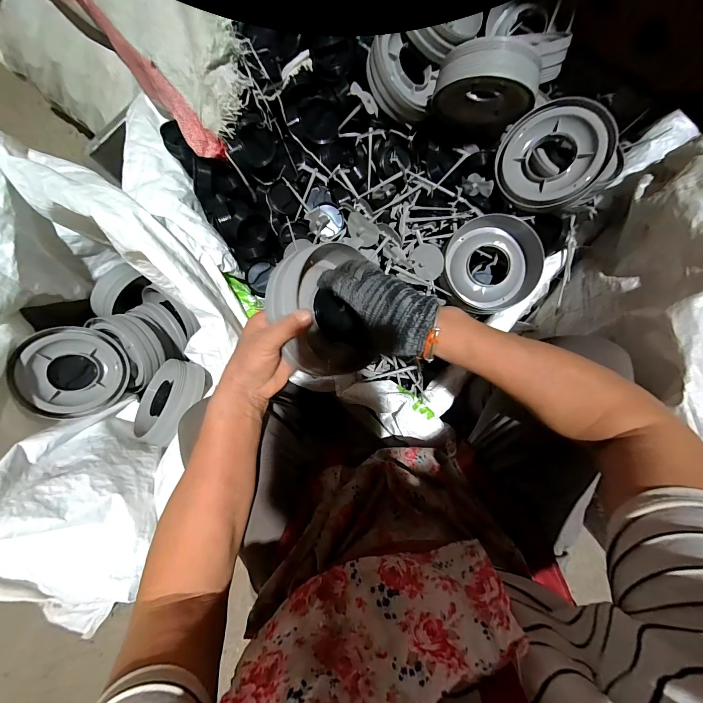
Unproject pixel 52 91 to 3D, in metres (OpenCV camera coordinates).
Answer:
(-0.752, -0.655, 0.773)

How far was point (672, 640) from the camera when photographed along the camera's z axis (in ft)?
0.48

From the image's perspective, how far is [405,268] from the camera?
1.853ft

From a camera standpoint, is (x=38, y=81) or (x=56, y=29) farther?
(x=38, y=81)

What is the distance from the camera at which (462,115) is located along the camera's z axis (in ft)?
1.84

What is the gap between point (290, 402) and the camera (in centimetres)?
53.1

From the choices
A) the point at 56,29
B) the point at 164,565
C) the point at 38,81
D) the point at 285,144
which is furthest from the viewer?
the point at 38,81

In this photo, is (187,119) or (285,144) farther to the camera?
(285,144)

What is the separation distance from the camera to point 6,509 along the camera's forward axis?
384 mm

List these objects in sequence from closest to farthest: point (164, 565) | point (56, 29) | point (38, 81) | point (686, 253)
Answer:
1. point (164, 565)
2. point (686, 253)
3. point (56, 29)
4. point (38, 81)

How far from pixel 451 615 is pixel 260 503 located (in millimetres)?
230

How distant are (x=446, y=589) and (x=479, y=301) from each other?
1.523ft

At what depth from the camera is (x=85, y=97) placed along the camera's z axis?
73.5 centimetres

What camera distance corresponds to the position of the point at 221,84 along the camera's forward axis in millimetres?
486

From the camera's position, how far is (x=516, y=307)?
21.63 inches

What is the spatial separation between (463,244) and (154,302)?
28.02 inches

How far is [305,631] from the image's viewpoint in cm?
23.5

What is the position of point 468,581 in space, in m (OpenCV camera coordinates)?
(0.093, 0.182, 0.244)

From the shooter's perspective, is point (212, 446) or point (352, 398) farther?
point (352, 398)

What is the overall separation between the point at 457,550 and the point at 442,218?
0.52 metres

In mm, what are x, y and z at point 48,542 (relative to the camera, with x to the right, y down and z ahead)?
(-665, 420, 674)

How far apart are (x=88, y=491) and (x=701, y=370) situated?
0.75m

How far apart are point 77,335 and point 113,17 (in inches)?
20.40
